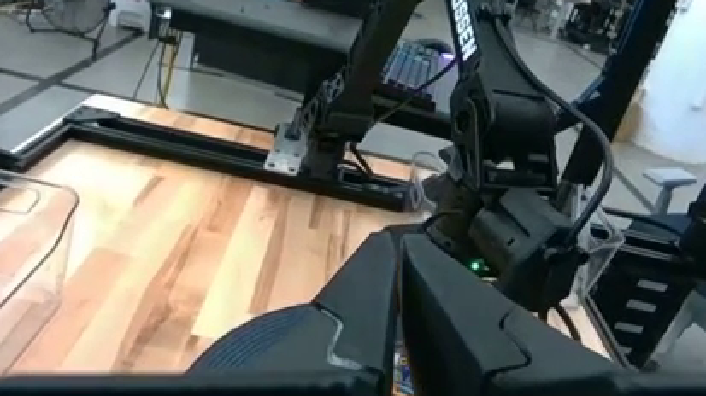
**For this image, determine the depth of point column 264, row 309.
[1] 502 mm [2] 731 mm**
1

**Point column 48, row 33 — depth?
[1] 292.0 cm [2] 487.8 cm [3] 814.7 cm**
1

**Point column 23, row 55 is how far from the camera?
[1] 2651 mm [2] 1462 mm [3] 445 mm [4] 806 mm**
1

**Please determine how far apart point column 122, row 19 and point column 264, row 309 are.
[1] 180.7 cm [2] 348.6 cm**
2

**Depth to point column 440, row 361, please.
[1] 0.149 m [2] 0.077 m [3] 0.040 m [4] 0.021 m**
2

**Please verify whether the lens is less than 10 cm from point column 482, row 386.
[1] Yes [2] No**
1

